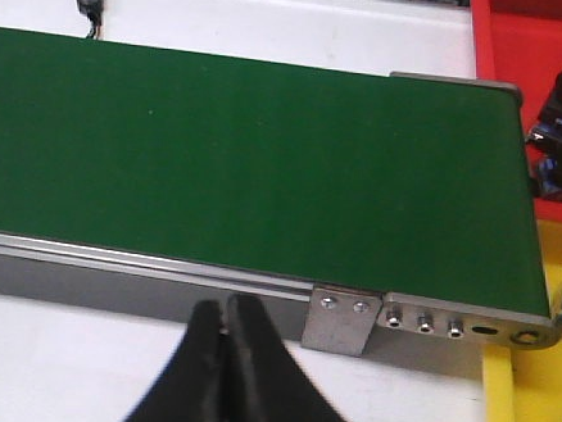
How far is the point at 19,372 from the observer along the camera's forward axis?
13.29 inches

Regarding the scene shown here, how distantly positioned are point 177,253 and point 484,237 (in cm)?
15.3

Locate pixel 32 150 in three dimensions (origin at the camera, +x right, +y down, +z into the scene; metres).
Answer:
(-0.136, -0.033, 0.336)

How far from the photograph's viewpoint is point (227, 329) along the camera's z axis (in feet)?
0.33

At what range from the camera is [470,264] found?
1.044ft

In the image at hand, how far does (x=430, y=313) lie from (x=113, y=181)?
0.17m

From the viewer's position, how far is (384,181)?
1.128 feet

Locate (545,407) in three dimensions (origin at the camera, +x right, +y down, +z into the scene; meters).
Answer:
(0.136, 0.101, 0.351)

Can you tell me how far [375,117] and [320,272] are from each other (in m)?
0.11

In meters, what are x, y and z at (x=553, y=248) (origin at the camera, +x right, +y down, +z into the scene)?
(0.162, 0.022, 0.400)

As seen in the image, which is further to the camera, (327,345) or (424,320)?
(327,345)

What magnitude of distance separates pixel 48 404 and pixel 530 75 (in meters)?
0.41

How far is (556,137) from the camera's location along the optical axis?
44.0 cm

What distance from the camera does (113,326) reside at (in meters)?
0.36

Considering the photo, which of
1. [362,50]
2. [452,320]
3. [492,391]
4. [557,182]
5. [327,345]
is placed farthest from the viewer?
[362,50]

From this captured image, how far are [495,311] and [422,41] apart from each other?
27.7 cm

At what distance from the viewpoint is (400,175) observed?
0.35 metres

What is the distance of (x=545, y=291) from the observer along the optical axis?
0.31 meters

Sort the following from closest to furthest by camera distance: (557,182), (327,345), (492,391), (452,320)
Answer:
(452,320), (492,391), (327,345), (557,182)

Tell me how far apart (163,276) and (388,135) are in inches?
5.89

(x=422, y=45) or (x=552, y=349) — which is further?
(x=422, y=45)

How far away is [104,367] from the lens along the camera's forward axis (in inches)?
13.54

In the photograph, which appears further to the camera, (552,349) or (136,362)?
(552,349)
